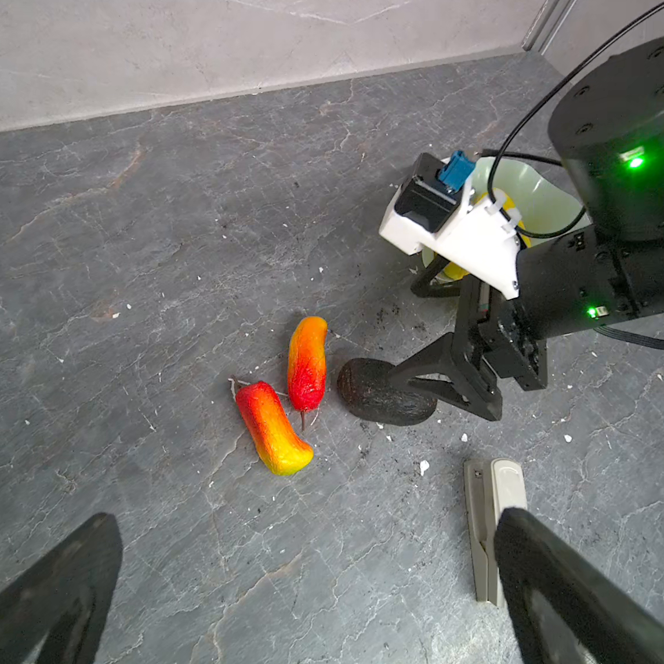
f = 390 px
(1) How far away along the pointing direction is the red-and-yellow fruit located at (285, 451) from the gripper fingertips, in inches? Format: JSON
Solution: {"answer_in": 6.8}
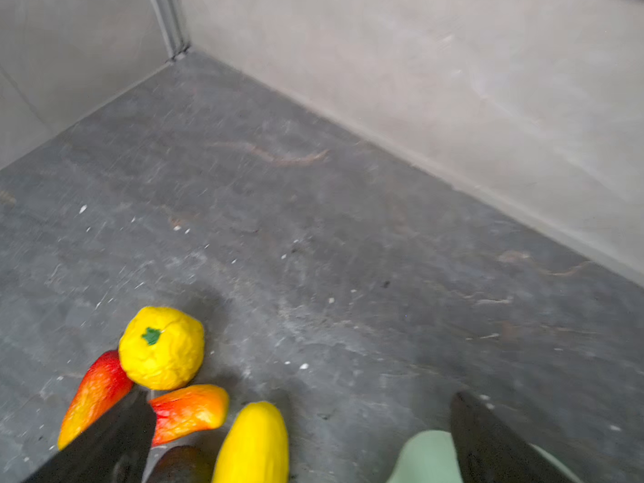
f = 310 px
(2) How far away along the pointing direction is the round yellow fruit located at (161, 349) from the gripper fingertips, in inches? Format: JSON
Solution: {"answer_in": 4.8}
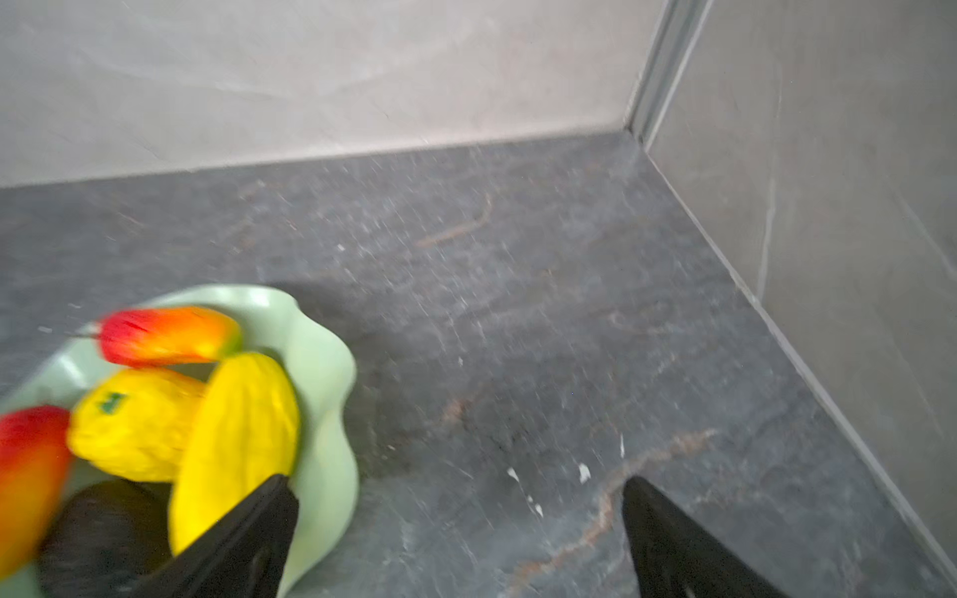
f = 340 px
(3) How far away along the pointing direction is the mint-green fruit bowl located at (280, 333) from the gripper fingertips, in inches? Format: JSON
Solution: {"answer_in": 5.6}
